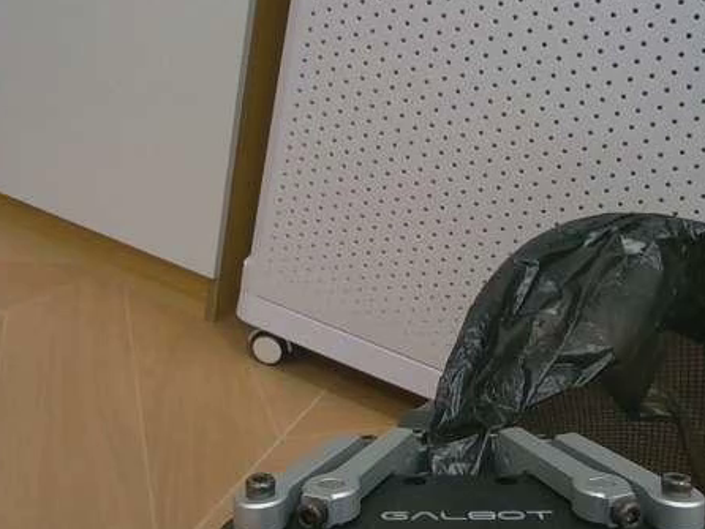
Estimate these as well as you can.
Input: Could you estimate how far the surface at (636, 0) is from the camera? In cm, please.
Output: Looks like 52.9 cm.
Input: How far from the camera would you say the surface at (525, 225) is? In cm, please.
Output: Around 63.4 cm.
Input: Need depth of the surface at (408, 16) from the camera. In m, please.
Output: I'd say 0.619 m.
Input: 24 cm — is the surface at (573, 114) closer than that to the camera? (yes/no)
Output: no
